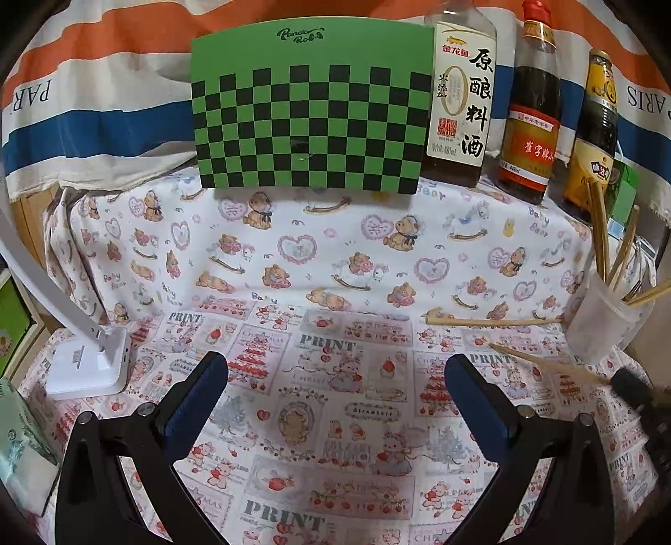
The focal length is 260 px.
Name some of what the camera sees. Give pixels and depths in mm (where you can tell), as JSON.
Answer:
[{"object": "green checkerboard panel", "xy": [310, 122], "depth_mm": 151}, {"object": "translucent plastic cup", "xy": [603, 319]}]

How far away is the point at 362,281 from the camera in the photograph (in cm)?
25.9

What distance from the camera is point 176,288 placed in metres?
0.271

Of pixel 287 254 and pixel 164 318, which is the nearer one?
pixel 287 254

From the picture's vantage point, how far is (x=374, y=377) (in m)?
0.216

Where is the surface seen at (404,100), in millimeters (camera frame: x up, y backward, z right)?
(119, -136, 47)

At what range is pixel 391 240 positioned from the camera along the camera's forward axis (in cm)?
23.0

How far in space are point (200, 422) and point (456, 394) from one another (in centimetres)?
10.2

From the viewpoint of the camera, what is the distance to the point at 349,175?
175mm

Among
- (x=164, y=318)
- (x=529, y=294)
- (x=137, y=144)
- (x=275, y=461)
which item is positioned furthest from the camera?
(x=164, y=318)

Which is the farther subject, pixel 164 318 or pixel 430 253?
pixel 164 318

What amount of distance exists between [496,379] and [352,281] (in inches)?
7.21

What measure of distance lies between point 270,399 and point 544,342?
12.86 inches

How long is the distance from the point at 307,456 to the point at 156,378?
6.32 inches

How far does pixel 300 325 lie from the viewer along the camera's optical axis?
264mm

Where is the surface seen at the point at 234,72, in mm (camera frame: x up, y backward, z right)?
(145, -126, -70)

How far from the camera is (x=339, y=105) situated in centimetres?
14.3

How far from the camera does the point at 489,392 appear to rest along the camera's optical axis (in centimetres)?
7.3
